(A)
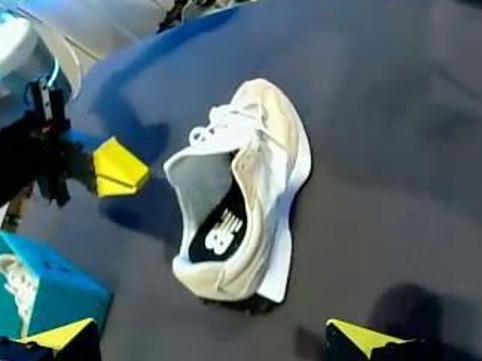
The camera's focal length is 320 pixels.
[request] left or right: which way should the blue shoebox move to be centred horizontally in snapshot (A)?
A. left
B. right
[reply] B
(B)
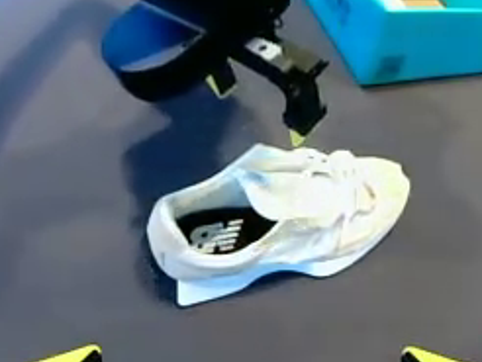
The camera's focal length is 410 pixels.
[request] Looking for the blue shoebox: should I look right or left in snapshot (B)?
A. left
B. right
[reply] B
